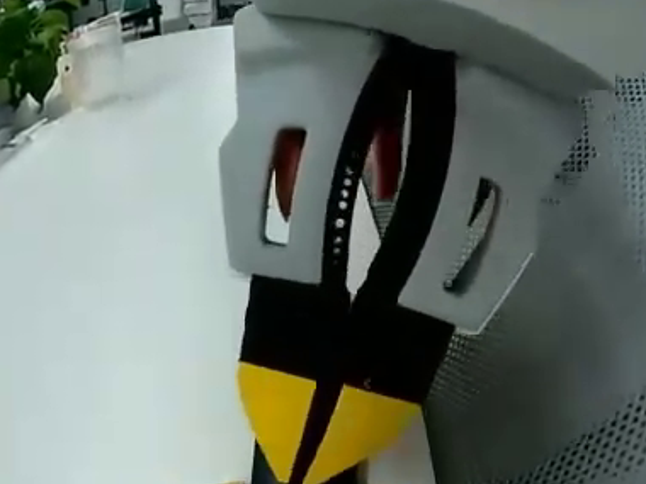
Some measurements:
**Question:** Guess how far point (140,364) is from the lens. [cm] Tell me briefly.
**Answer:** In this image, the depth of point (140,364) is roughly 14.6 cm.

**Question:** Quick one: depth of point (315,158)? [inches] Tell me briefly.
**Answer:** From the viewpoint of this photo, point (315,158) is 3.0 in away.

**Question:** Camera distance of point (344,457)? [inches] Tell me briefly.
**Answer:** Measured from the camera, point (344,457) is 3.5 in away.

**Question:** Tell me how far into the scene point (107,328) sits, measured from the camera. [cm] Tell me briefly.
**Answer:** Measured from the camera, point (107,328) is 16.0 cm away.

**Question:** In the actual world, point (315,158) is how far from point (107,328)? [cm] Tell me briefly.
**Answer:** As the crow flies, point (315,158) to point (107,328) is 15.1 cm.

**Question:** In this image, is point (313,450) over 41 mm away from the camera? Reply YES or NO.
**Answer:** YES

